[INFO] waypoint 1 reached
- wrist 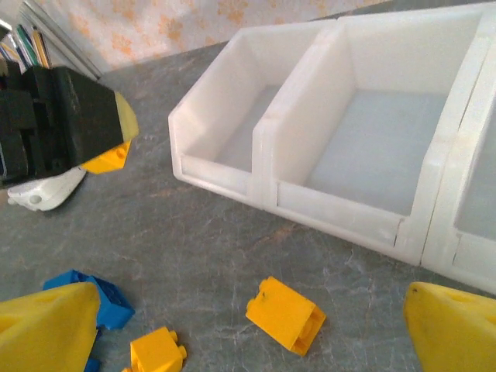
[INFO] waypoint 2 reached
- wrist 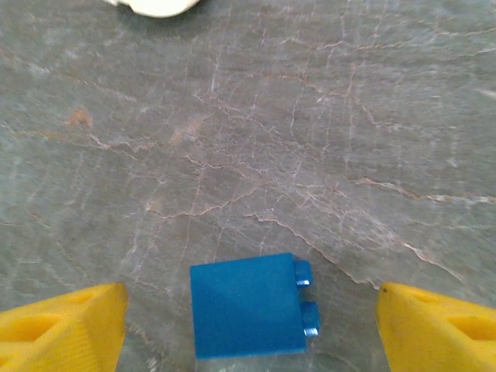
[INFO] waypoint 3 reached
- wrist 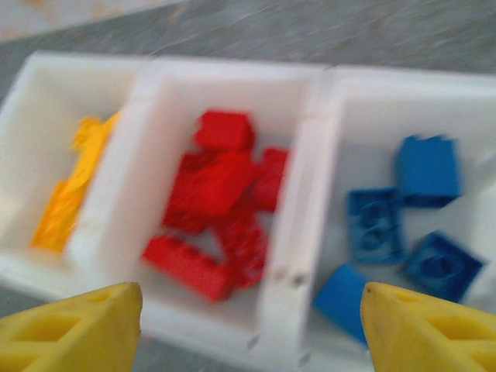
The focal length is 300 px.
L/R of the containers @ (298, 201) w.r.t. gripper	right
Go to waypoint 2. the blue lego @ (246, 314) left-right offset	left 0.2cm
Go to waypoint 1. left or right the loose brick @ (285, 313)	right
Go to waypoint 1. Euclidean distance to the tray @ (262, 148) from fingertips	15.6cm
